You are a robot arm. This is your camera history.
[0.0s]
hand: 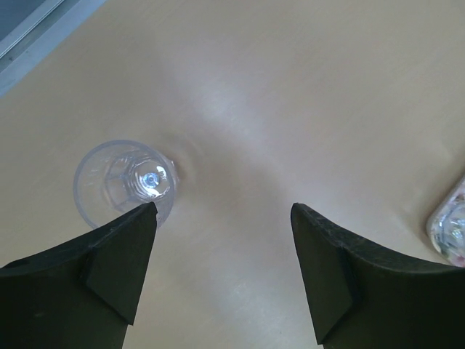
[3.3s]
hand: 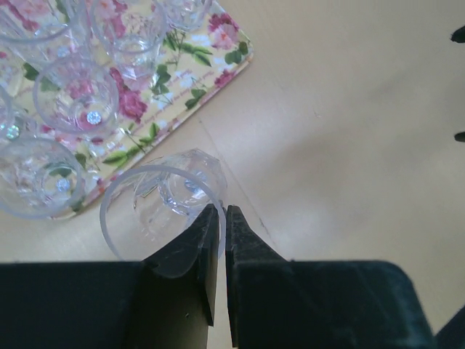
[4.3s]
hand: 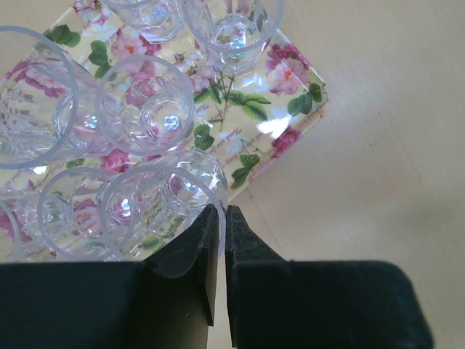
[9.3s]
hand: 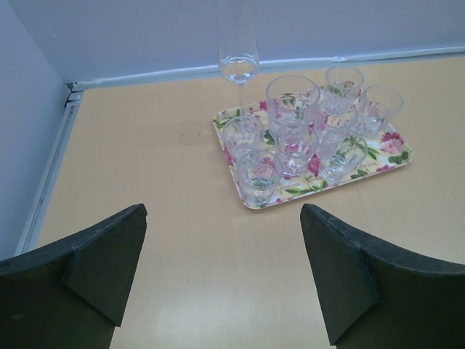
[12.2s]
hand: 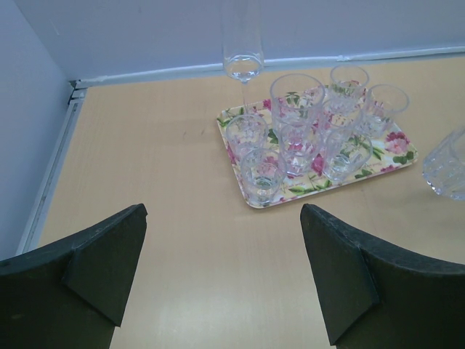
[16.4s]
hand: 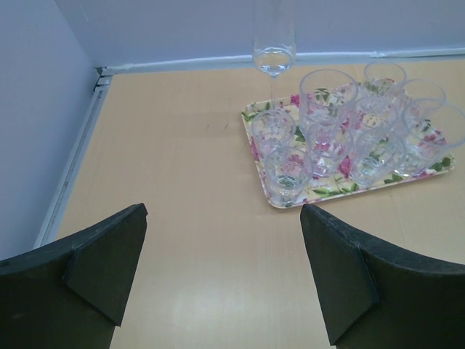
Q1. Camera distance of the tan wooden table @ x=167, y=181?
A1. Its depth is about 18.1 inches.

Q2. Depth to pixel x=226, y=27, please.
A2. Depth: 22.3 inches.

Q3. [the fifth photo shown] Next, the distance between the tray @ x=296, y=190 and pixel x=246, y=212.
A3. About 3.4 inches apart.

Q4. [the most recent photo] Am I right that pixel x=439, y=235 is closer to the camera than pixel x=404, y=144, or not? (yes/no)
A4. Yes.

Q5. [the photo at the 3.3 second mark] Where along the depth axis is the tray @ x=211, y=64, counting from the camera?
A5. I'd say 13.3 inches.

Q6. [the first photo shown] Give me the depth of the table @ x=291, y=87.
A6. Its depth is about 9.6 inches.

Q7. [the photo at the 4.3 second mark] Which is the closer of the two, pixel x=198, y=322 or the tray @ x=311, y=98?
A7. I'd say pixel x=198, y=322.

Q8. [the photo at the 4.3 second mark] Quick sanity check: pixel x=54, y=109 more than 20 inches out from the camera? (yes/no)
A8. No.

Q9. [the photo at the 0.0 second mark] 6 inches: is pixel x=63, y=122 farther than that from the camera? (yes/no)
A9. Yes.

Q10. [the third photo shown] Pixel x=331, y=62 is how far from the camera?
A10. Estimated at 9.8 inches.

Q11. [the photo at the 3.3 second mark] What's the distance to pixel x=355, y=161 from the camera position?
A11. Pixel x=355, y=161 sits about 14.8 inches away.

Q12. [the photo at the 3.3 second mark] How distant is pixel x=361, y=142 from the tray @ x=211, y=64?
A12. ~8.7 inches

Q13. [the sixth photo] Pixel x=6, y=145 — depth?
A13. About 16.4 inches from the camera.

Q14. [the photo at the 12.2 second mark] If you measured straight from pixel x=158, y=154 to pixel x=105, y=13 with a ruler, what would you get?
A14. 11.5 inches

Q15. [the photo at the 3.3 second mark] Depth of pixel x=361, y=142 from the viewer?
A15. It's 15.1 inches away.

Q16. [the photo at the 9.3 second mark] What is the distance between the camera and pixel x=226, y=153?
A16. I'd estimate 19.3 inches.

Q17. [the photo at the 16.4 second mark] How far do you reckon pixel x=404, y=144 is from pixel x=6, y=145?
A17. Close to 24.2 inches.

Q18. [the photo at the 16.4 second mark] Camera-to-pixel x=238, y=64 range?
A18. Looks like 24.1 inches.

